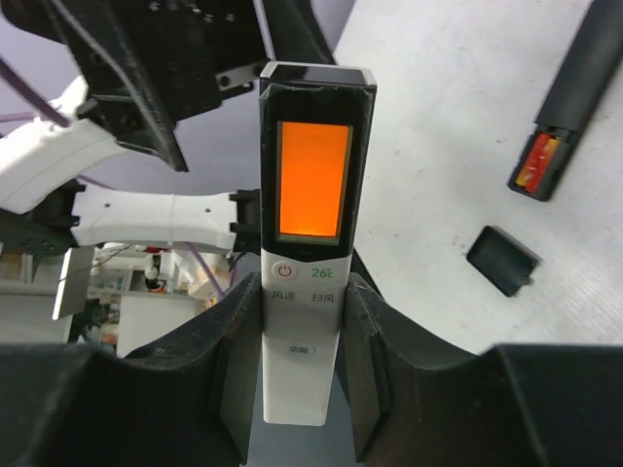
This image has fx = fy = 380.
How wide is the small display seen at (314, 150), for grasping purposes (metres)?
The small display seen at (314, 150): about 0.02 metres.
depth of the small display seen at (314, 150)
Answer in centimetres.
It's about 10 centimetres away.
